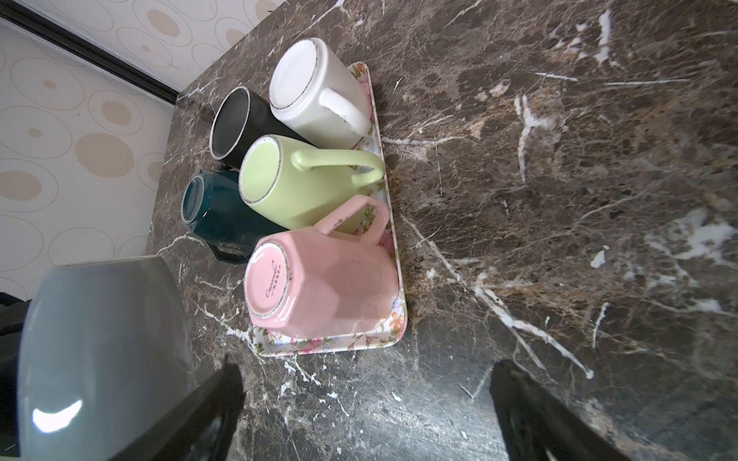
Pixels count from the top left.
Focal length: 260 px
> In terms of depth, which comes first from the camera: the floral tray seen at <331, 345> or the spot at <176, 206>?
The floral tray seen at <331, 345>.
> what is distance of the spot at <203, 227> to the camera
About 24.4 centimetres.
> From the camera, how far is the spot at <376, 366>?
About 24.0 centimetres.
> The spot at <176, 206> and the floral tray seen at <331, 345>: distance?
About 53.3 centimetres.
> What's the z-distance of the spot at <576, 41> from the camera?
About 19.7 centimetres.
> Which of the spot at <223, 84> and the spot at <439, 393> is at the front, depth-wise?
The spot at <439, 393>.
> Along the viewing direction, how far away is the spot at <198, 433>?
About 7.2 centimetres.
